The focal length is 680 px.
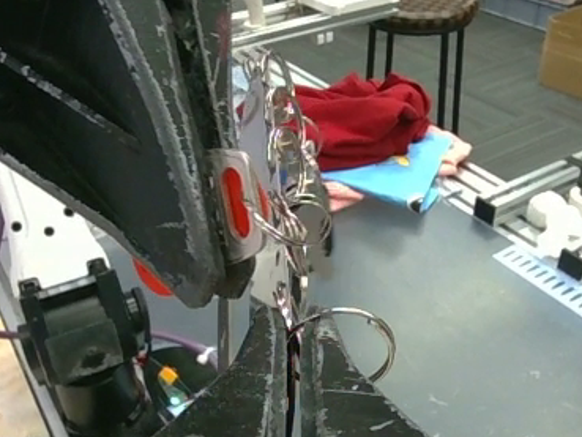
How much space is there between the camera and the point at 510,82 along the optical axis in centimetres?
312.6

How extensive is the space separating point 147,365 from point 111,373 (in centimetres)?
9.9

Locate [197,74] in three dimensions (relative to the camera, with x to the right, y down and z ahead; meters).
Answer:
(-0.021, -0.032, 0.155)

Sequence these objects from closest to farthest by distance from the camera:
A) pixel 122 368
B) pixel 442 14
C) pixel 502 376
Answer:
pixel 122 368, pixel 502 376, pixel 442 14

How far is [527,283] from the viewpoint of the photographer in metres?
0.687

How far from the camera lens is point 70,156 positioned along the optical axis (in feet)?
0.555

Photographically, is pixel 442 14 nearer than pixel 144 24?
No

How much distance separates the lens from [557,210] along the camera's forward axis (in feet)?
2.469

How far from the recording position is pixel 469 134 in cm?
267.8

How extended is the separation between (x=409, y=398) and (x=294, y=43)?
0.909 metres

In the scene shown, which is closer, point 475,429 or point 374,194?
point 475,429

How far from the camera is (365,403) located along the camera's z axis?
0.093 m

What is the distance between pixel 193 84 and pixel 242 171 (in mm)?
24

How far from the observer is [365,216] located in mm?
799

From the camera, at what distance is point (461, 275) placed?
27.59 inches

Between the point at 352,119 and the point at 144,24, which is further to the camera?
the point at 352,119

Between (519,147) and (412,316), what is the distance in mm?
2099

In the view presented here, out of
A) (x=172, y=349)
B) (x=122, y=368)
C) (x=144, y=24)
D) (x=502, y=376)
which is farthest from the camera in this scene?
(x=172, y=349)

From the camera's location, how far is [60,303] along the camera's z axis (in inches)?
18.13

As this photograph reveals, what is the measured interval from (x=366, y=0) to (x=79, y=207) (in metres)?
1.305

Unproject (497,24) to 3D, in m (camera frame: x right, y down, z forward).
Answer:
(1.174, -1.100, 3.883)

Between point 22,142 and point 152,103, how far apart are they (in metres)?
0.046

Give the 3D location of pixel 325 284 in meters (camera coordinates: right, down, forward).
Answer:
(0.035, 0.068, 0.696)
